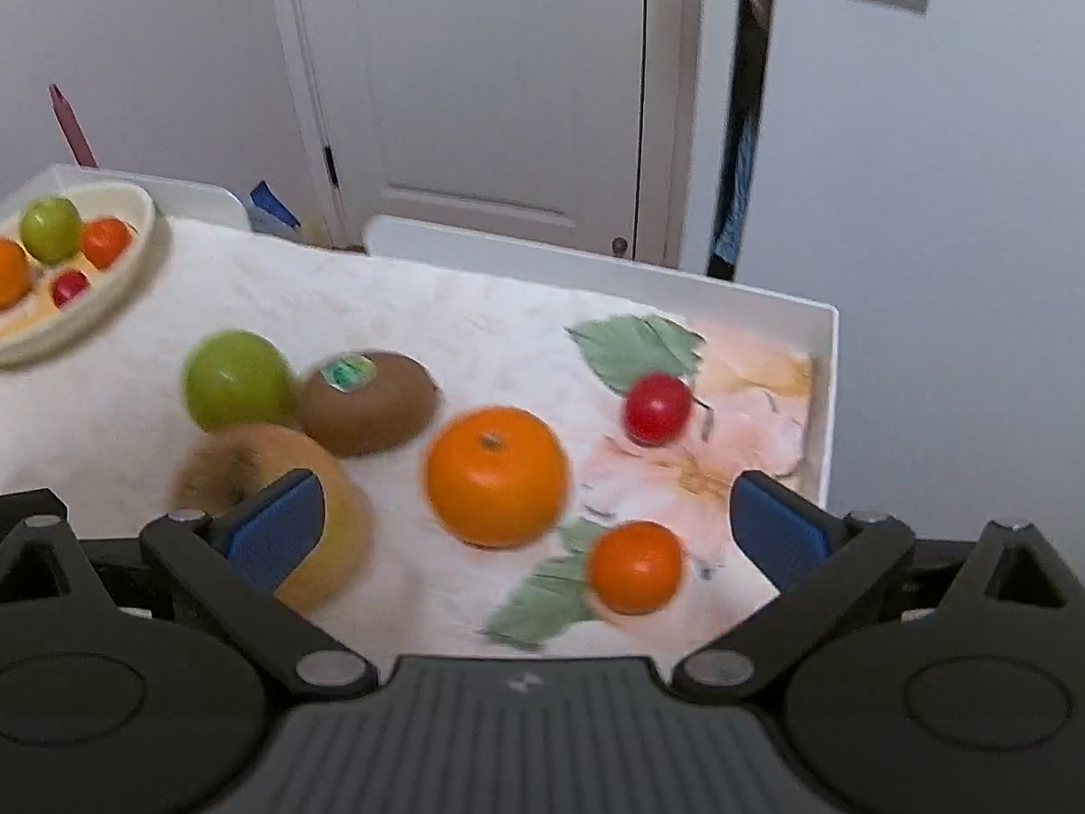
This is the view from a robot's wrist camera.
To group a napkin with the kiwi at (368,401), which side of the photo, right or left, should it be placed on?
left

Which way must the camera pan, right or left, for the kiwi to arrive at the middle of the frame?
left

